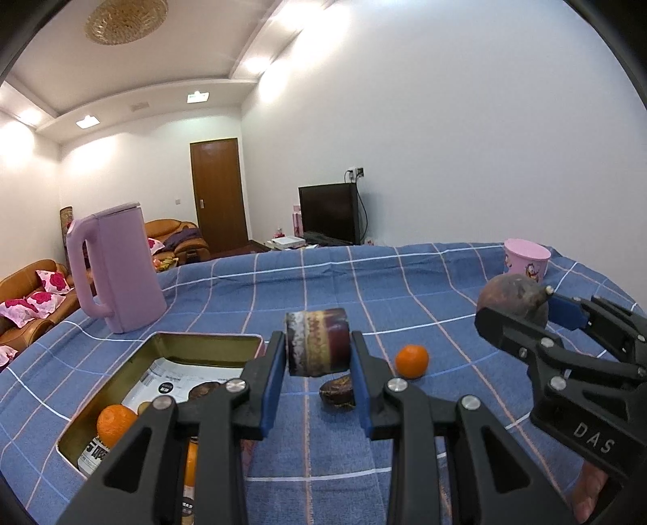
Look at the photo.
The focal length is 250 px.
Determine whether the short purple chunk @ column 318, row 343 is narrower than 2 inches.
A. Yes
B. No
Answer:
A. Yes
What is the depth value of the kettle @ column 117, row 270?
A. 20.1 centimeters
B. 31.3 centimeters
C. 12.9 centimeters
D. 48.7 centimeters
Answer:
B. 31.3 centimeters
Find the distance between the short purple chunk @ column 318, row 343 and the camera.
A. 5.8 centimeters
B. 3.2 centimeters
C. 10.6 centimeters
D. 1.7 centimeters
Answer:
C. 10.6 centimeters
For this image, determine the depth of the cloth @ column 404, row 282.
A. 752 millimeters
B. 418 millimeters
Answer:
B. 418 millimeters
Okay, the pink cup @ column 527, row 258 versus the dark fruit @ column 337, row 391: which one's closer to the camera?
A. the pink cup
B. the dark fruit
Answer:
B. the dark fruit
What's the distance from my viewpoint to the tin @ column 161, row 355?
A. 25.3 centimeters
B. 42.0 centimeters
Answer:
A. 25.3 centimeters
